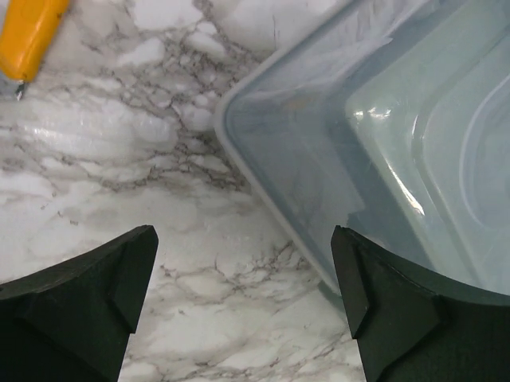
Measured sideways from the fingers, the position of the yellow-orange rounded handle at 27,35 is 16 cm to the left.
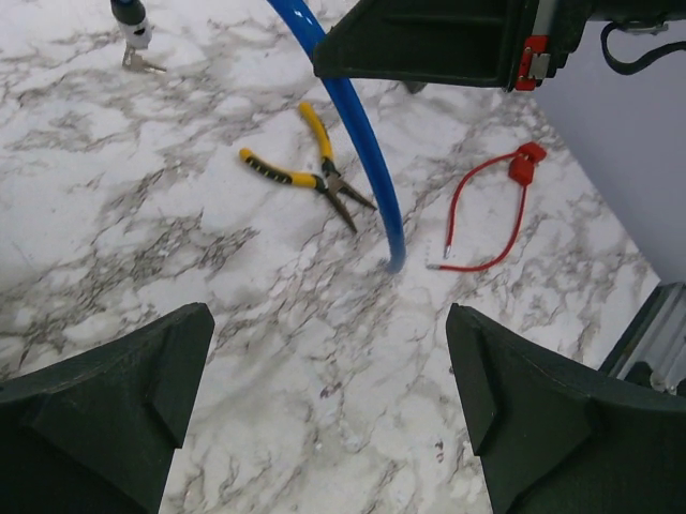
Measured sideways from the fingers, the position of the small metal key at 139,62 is 21 cm to the left.
